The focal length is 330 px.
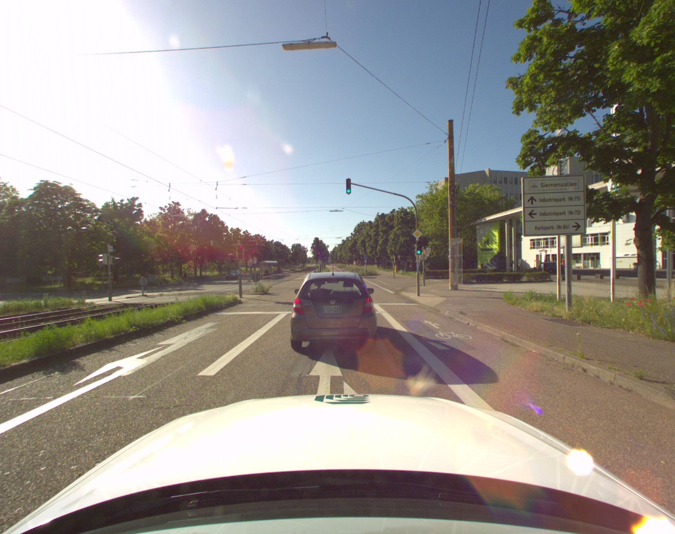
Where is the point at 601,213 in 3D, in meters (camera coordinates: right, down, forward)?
(9.26, -1.86, 11.56)

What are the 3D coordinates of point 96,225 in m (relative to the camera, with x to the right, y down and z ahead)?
(-29.68, -5.01, 40.78)

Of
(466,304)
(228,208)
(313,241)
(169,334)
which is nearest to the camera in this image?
(169,334)

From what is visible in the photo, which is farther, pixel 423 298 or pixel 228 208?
pixel 228 208

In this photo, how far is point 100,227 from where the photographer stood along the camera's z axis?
44.1m

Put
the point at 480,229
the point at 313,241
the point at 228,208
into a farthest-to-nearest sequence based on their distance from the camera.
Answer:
the point at 313,241 > the point at 480,229 > the point at 228,208

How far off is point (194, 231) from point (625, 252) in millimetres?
79858

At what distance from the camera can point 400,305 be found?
14.2m

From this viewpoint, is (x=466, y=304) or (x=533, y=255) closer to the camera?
(x=466, y=304)

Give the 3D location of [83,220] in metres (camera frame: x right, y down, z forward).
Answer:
(-30.11, -5.37, 39.32)

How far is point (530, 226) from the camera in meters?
10.1

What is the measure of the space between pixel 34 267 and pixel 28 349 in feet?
139

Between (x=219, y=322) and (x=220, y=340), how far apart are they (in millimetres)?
2511

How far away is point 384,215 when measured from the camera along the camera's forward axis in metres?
78.4

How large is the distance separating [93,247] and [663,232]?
49.6 metres

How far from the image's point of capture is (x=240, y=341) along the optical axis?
723 centimetres

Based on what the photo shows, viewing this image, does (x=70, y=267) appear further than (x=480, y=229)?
No

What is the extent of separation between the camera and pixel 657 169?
10.5 metres

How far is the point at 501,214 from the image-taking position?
144ft

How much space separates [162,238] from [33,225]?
14150 mm

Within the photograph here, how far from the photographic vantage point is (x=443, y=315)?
11331mm

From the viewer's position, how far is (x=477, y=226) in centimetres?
5239

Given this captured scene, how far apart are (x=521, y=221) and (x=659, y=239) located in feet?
18.9
